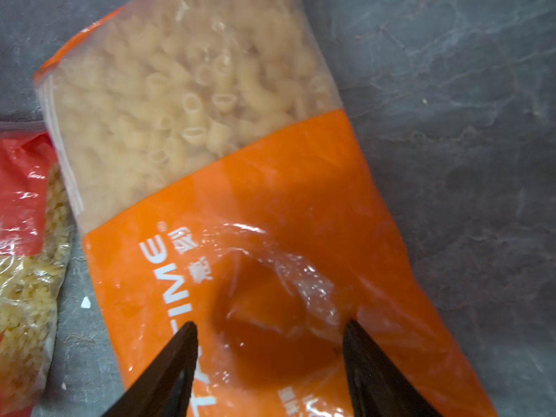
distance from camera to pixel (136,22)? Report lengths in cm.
10.8 centimeters, roughly.

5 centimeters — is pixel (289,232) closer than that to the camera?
no

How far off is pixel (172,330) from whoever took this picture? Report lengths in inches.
I'd estimate 4.4 inches.

